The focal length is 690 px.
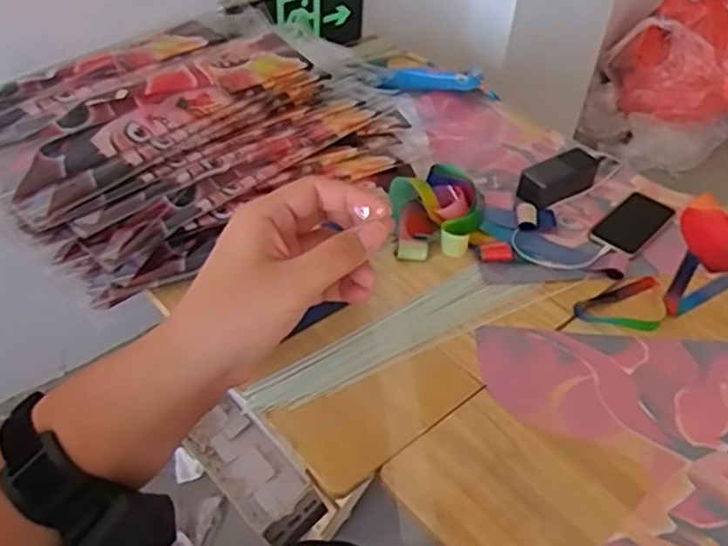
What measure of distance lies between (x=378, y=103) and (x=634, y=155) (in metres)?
1.200

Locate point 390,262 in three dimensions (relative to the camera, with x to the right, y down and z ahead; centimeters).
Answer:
(3.7, -1.5, 95.8)

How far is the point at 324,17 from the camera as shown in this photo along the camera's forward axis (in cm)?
134.1

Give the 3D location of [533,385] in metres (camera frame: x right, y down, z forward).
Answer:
(0.203, 0.135, 0.827)

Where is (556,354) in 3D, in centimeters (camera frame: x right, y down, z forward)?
(24.0, 10.2, 86.3)

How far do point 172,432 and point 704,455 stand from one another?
63.7 cm

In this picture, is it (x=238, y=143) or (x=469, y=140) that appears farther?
(x=469, y=140)

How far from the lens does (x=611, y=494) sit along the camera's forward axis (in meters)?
0.729

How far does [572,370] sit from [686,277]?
257 millimetres

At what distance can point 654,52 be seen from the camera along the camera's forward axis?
199.7cm

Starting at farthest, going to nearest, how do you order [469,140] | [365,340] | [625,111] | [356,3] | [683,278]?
[625,111] > [356,3] > [469,140] > [683,278] > [365,340]

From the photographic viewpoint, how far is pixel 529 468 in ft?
2.457

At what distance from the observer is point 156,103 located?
38.75 inches

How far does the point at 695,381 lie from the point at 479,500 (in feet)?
1.060

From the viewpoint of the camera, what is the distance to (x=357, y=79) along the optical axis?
1.161 meters

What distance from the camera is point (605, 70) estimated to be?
208.5cm

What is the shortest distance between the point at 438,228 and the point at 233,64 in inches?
15.93

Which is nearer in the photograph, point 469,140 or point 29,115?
point 29,115

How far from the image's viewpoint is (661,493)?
2.411ft

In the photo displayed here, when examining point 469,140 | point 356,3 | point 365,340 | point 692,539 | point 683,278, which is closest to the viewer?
point 692,539

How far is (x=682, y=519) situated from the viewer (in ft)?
2.346

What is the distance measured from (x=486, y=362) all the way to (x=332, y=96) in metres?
0.536
